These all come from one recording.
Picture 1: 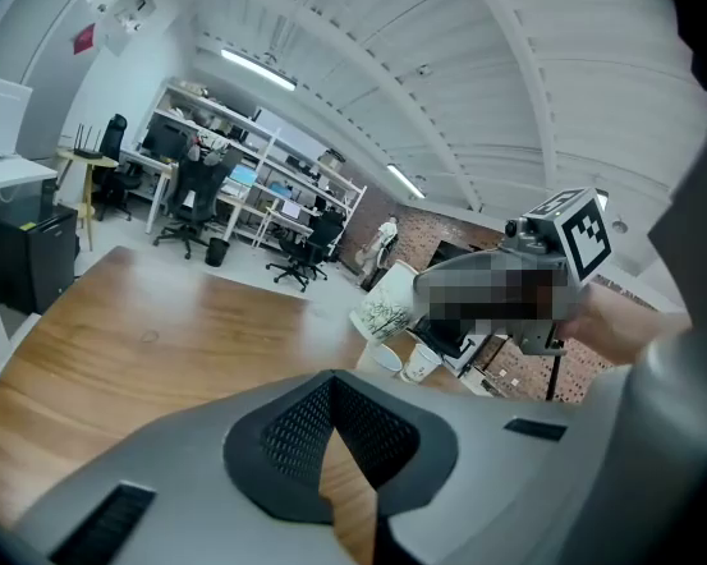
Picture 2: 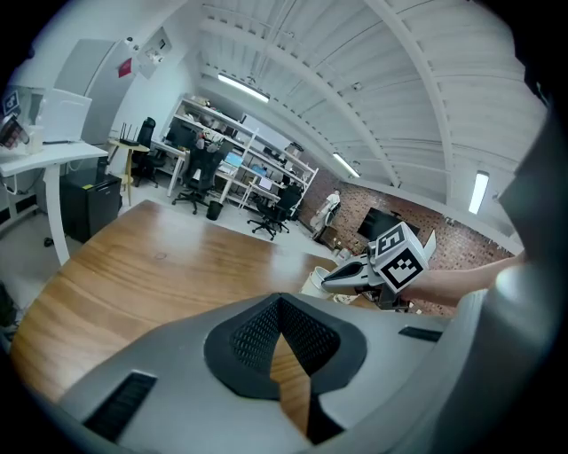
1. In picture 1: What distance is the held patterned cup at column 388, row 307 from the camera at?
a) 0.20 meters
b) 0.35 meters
a
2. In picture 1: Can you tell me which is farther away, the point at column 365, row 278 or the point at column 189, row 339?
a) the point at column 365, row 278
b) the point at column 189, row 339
a
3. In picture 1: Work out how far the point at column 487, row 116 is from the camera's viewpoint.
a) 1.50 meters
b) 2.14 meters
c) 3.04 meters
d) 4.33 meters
a
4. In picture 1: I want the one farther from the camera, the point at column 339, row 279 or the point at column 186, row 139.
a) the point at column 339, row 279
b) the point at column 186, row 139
a
